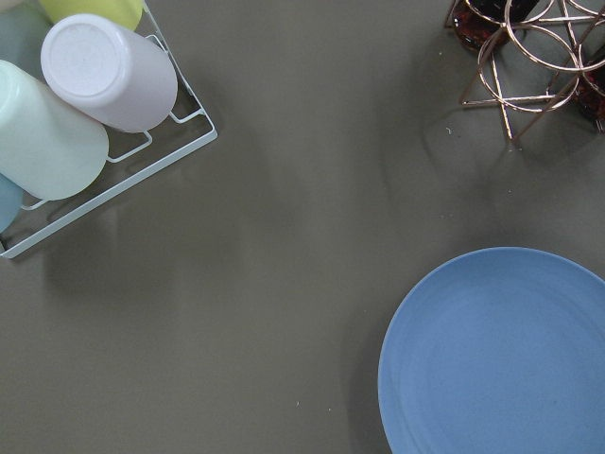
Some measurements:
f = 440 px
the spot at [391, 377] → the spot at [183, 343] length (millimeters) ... 176
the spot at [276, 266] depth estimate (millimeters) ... 389
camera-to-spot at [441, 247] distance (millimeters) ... 390
